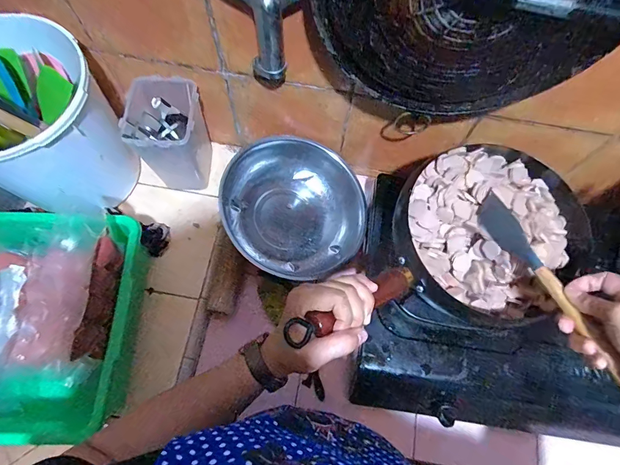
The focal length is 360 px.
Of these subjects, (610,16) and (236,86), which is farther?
(236,86)

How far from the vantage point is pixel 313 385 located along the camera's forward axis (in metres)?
0.621

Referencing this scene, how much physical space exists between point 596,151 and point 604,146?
0.013 meters

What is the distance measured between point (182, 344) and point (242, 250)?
0.639 feet

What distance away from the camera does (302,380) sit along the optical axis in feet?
2.036

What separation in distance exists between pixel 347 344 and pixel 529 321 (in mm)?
338

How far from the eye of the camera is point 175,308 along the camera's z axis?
0.638 m

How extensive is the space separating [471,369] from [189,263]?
20.06 inches

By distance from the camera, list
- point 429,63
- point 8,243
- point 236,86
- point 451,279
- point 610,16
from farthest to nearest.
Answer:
point 8,243 > point 236,86 > point 451,279 > point 429,63 > point 610,16

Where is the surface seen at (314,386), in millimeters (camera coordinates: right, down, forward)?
(7, 267, 620)

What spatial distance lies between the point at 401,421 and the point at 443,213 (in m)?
0.368

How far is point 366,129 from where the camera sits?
25.01 inches

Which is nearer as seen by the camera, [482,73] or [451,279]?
[482,73]

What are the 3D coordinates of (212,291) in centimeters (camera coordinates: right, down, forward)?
(-17.5, 10.7, 64.5)

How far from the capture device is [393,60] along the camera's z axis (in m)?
0.427

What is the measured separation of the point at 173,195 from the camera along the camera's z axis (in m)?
0.717

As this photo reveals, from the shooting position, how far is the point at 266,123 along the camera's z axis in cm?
66.7

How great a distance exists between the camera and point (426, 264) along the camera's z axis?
51.1 centimetres

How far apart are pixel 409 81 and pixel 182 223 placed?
1.564 ft

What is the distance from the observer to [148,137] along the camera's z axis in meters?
0.589

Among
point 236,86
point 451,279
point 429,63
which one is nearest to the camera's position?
point 429,63

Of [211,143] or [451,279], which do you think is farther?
[211,143]

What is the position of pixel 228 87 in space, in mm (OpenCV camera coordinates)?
(-135, -241, 593)
